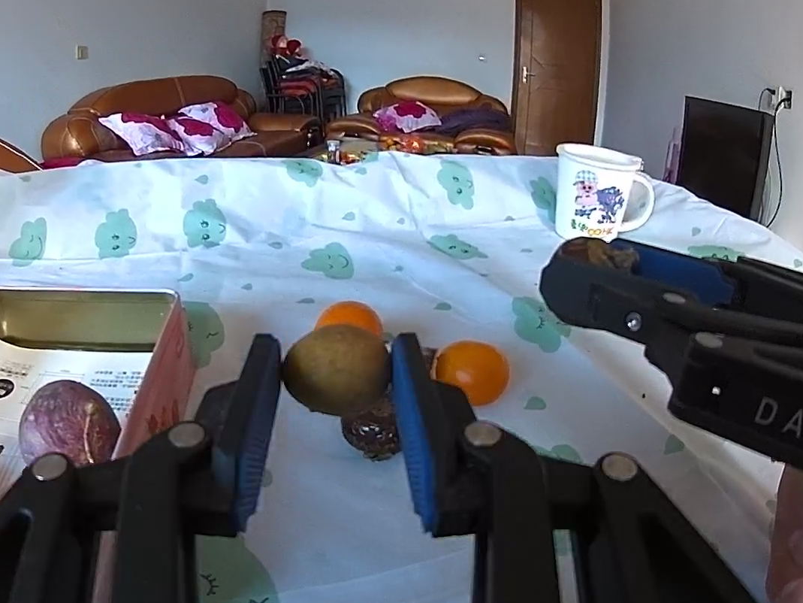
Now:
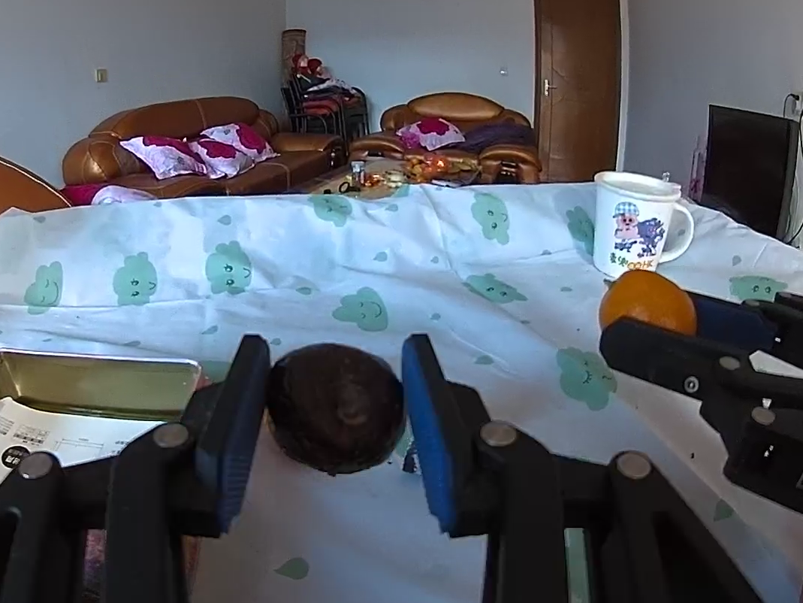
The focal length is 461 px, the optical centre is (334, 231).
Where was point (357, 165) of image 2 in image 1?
[333, 145]
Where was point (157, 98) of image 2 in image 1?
[136, 76]
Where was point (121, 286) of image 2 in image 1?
[102, 241]
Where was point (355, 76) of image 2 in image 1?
[334, 59]
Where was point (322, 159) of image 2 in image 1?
[299, 139]
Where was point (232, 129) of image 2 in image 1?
[210, 108]
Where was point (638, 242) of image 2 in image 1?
[597, 209]
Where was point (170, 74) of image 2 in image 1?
[150, 53]
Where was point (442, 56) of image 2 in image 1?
[421, 41]
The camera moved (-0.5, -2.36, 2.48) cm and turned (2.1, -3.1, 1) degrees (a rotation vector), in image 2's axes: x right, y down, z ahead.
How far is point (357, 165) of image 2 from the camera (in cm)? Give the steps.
Same point in image 1: (333, 145)
Lens distortion: small
Corrected for the turn = (333, 145) rotated by (-2.1, 3.1, -1) degrees = (357, 162)
Disparity in y = 162 − 165 = -3 px, too small to triangulate
Depth by eye ≈ 222.2 cm
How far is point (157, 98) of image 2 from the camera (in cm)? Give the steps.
Same point in image 1: (136, 76)
Lens distortion: too large to triangulate
Depth by eye ≈ 311.7 cm
